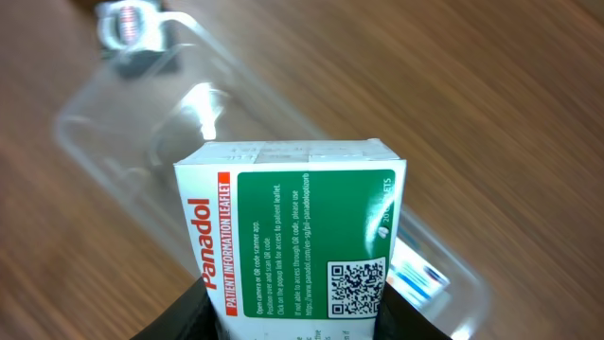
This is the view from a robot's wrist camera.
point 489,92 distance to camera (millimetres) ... 329
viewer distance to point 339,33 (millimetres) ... 332
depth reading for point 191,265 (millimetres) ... 305
